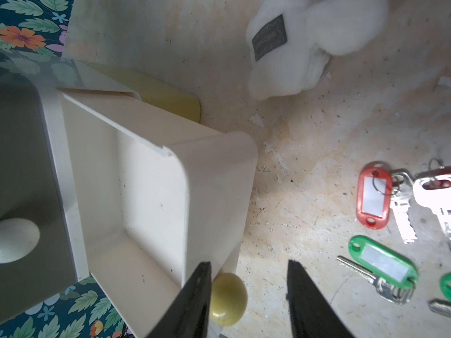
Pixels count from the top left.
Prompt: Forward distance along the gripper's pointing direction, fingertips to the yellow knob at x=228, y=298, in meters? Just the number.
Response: 0.012

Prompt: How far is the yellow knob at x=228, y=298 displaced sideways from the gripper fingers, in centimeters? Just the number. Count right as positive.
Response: -1.1

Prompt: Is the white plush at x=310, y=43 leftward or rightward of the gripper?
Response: right

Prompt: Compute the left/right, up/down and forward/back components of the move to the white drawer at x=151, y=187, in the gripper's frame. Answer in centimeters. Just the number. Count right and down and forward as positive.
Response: [-9.8, 2.0, 10.5]

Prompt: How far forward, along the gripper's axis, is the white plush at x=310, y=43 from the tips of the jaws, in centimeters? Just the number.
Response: 8.3

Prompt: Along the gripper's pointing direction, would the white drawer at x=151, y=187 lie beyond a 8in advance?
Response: Nope.

